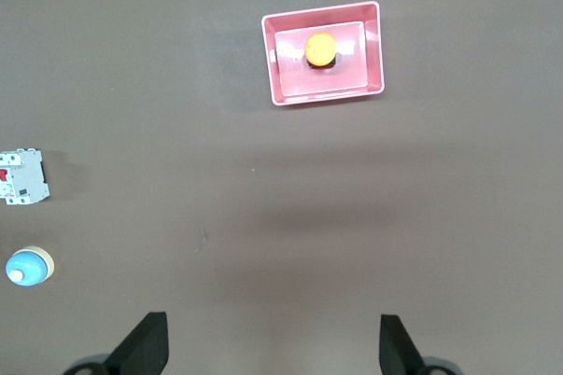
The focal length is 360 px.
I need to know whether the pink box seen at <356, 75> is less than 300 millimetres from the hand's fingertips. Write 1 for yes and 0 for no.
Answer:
0
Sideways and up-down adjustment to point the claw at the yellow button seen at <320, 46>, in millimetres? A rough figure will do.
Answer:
37 millimetres right, 204 millimetres up.
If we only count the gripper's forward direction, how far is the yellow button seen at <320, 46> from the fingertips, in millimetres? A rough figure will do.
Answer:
297 millimetres.
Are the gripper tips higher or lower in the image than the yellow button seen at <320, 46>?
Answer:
Lower.
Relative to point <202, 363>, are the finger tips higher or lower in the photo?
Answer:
Higher.
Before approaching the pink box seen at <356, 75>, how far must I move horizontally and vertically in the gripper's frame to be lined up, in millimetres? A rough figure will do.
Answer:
93 millimetres right, 186 millimetres up.
